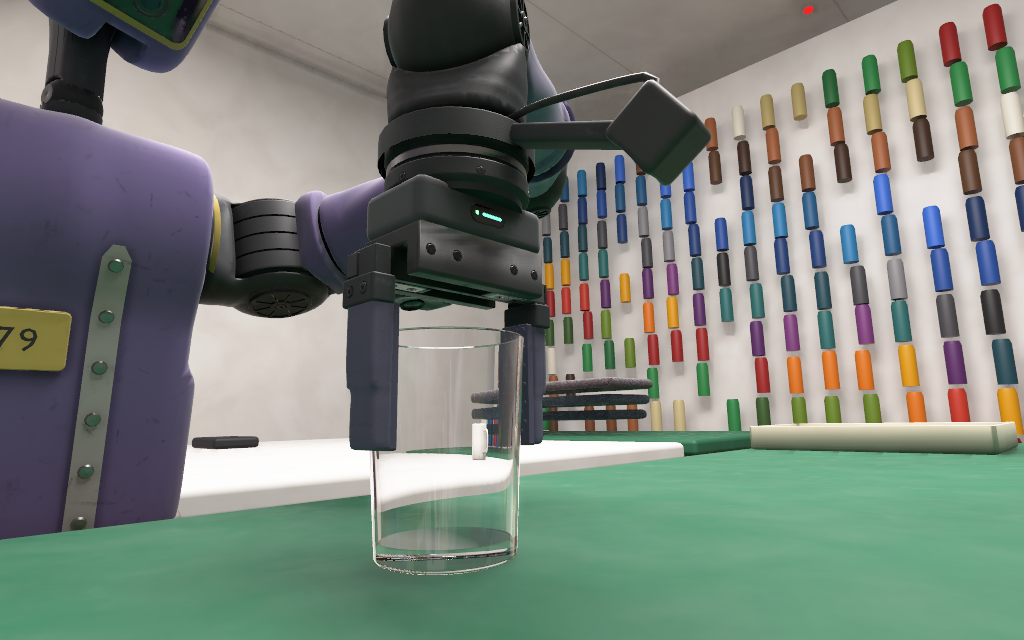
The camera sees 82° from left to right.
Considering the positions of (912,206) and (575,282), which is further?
(575,282)

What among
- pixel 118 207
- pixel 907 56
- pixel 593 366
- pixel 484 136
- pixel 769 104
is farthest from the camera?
pixel 593 366

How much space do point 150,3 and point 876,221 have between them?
10.220 feet

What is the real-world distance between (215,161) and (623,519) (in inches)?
134.05

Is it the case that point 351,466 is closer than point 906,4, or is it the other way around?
point 351,466

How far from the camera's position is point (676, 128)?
18.9 cm

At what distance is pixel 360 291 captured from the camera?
0.710 feet

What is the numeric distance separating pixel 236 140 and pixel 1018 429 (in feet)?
12.74

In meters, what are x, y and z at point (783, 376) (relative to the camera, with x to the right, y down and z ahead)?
(1.402, 0.292, 3.033)

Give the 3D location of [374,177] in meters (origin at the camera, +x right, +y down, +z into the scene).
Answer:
(-0.901, -0.934, 3.847)

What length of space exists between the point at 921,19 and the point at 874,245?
42.18 inches

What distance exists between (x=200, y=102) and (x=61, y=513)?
3306 mm

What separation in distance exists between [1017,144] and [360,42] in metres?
3.22

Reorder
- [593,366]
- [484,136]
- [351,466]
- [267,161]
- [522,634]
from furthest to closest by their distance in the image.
[593,366], [267,161], [351,466], [484,136], [522,634]

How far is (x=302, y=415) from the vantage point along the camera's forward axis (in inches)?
129.70

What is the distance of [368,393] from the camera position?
0.21 meters

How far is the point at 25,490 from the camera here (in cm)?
38.6

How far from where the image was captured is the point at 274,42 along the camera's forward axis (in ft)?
11.11

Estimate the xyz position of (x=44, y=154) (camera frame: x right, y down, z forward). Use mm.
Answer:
(-301, -107, 378)

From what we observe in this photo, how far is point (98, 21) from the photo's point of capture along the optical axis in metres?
0.41

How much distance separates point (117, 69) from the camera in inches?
112.99

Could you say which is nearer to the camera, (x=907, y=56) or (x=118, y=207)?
(x=118, y=207)

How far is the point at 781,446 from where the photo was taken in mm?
868
